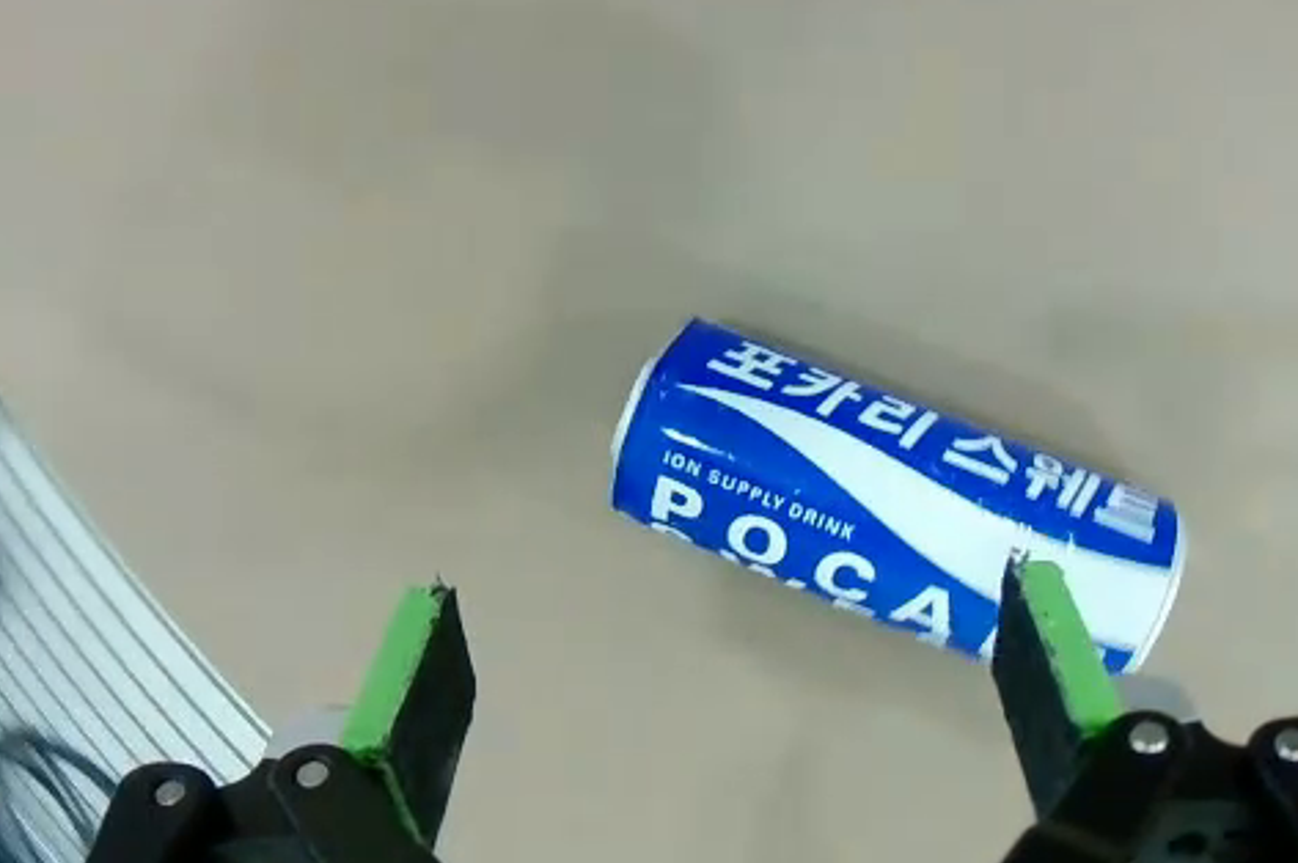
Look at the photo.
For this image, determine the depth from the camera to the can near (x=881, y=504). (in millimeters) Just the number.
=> 211
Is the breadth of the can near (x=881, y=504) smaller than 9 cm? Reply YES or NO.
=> YES
